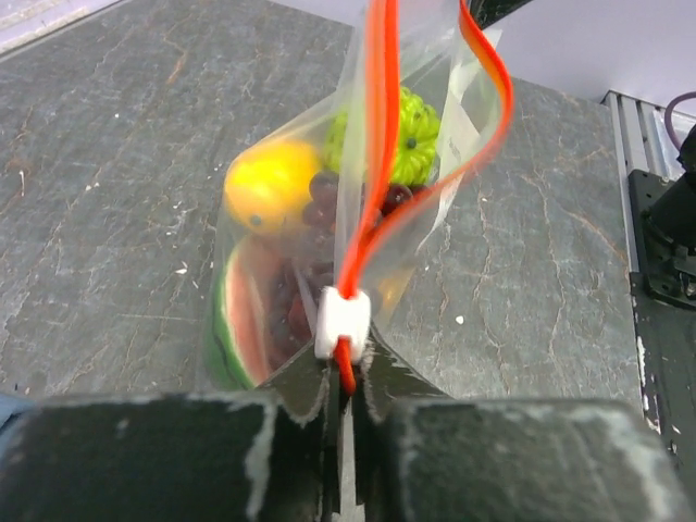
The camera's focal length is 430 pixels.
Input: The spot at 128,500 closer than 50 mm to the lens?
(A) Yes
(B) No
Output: (A)
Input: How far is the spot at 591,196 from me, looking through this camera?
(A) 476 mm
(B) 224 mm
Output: (A)
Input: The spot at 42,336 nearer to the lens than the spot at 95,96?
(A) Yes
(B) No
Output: (A)
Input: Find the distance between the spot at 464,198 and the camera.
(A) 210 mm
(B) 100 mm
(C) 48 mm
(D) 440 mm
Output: (D)
